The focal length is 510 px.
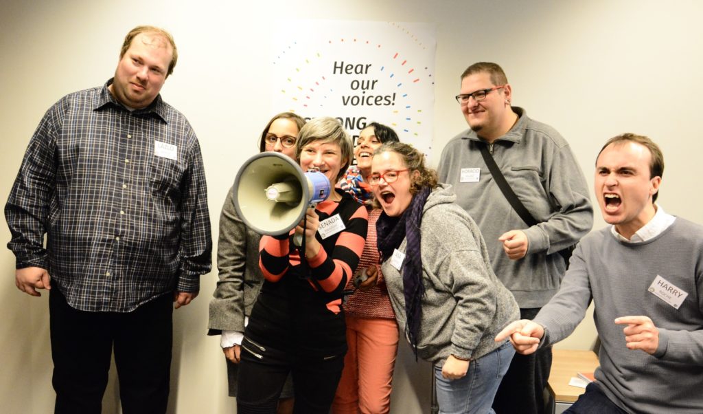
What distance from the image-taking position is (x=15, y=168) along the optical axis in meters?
2.92

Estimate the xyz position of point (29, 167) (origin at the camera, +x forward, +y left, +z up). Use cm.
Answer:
(221, 138, 17)

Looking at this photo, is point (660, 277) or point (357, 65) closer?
point (660, 277)

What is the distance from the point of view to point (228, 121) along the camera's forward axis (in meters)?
2.91

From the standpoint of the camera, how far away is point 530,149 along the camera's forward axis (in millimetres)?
2410

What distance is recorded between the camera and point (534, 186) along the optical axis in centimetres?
239

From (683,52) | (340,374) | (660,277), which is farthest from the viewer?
(683,52)

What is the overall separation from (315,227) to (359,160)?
0.95 metres

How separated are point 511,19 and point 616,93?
2.35ft

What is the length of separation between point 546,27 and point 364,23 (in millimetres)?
1020

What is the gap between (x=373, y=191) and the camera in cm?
216

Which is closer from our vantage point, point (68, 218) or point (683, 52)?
point (68, 218)

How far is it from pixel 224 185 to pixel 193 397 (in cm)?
125

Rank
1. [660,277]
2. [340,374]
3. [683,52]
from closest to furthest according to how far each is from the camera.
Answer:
[660,277] → [340,374] → [683,52]

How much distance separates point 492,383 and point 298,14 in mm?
2146

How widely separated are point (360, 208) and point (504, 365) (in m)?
0.85

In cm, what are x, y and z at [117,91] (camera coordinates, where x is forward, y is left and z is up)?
(225, 103, 51)

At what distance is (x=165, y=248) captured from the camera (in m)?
2.33

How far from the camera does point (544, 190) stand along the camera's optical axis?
7.88 ft

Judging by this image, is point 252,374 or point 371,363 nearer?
point 252,374

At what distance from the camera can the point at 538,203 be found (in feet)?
7.79

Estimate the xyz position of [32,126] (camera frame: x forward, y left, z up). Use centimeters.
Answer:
(290, 180, 46)

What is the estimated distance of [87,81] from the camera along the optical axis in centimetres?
287
